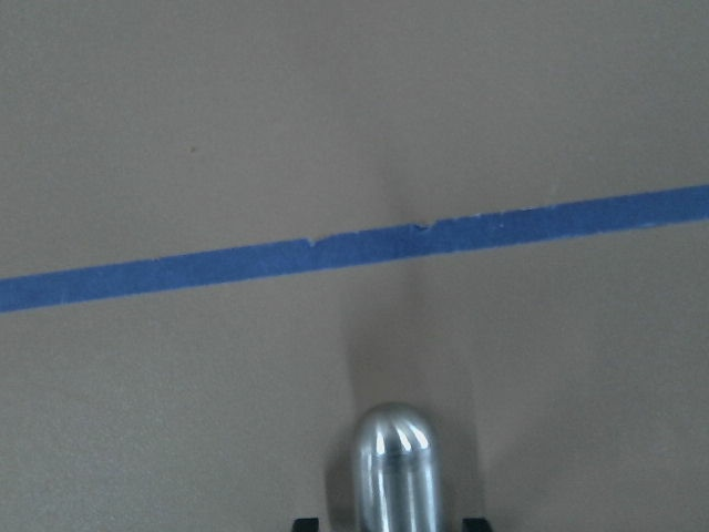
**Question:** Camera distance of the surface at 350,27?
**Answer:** Roughly 14.2 cm.

